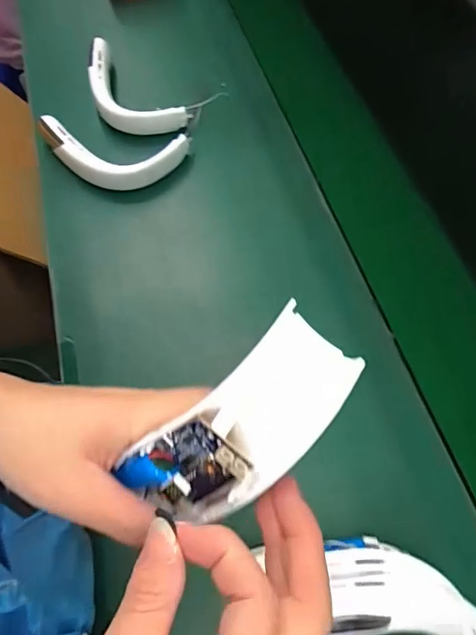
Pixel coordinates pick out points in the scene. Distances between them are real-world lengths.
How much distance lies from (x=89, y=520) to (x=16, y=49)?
1.36m

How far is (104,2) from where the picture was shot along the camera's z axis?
115.7cm

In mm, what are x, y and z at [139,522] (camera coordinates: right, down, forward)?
(-45, 89, 220)

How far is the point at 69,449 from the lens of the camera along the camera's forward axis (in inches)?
8.60

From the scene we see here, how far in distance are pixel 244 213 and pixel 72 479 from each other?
580 millimetres

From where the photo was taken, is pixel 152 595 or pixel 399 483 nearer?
pixel 152 595

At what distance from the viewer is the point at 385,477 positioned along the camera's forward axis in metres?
0.85

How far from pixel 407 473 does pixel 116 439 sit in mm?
722

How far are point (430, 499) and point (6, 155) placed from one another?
0.87 metres

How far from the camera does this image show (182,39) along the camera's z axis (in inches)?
35.77

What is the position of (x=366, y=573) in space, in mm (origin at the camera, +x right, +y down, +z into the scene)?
(112, 221, 461)

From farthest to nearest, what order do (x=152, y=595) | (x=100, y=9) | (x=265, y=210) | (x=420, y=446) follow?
(x=100, y=9) > (x=420, y=446) > (x=265, y=210) > (x=152, y=595)

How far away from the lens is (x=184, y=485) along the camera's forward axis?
212 millimetres

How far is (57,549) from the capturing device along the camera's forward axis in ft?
1.28

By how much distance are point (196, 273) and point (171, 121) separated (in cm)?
25.6

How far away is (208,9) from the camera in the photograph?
83.8 centimetres

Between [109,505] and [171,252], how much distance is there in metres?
0.58

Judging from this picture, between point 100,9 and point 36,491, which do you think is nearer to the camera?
point 36,491

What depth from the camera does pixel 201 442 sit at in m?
0.21

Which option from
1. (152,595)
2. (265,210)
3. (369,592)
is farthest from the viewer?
(265,210)

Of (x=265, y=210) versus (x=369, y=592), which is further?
(x=265, y=210)

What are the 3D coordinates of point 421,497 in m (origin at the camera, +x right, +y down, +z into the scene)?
(0.291, 0.277, 0.810)

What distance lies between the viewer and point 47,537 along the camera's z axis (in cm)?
38.5
